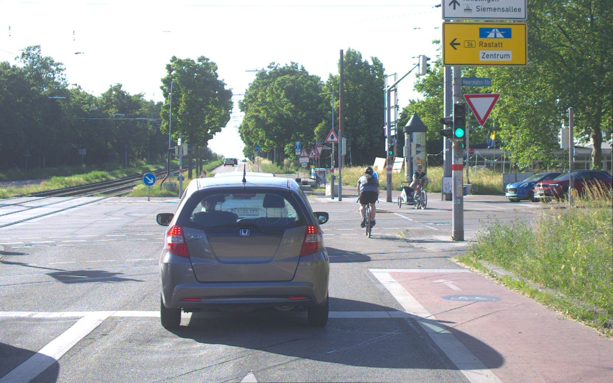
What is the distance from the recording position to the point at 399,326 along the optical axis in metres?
11.2

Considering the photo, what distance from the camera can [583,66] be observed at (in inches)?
2771

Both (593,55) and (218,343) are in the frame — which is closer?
(218,343)

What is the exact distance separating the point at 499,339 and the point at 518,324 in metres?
1.09

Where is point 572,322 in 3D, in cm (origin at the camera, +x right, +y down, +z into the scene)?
(287, 143, 1173)

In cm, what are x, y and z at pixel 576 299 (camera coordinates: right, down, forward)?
(315, 129, 1269)

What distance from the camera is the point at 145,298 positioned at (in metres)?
13.8

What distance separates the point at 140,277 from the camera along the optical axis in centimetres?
1658

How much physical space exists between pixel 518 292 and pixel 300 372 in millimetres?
6689

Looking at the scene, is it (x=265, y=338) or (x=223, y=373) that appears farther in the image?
(x=265, y=338)

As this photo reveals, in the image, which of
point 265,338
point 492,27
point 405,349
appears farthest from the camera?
point 492,27

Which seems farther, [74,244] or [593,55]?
[593,55]

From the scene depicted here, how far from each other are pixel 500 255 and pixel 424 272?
1314mm

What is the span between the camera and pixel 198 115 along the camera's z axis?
246ft

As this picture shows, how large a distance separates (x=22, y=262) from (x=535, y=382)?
43.0ft

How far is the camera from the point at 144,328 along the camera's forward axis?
36.0 ft

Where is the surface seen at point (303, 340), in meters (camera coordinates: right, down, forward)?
(-0.01, 1.43, 10.34)

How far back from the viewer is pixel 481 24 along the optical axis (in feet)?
81.4

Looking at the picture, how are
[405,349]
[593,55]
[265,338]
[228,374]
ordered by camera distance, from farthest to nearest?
[593,55] → [265,338] → [405,349] → [228,374]

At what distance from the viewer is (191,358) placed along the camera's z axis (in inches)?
366

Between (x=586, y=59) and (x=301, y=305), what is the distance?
211 ft

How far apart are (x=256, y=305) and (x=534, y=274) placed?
646cm

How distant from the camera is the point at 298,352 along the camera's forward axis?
377 inches
